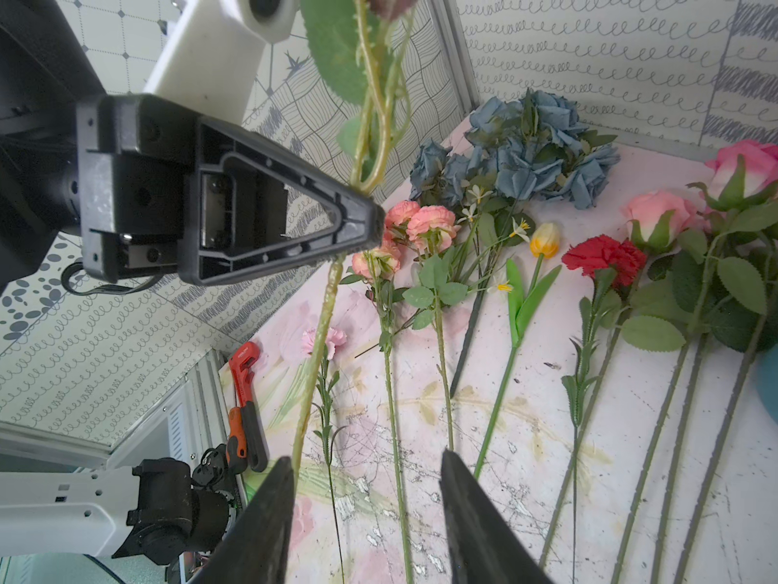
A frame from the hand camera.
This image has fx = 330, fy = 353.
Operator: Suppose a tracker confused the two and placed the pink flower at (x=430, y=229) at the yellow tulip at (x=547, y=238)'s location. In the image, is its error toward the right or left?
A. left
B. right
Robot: B.
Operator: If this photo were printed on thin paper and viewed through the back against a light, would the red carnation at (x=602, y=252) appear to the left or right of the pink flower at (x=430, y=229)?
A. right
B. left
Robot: B.
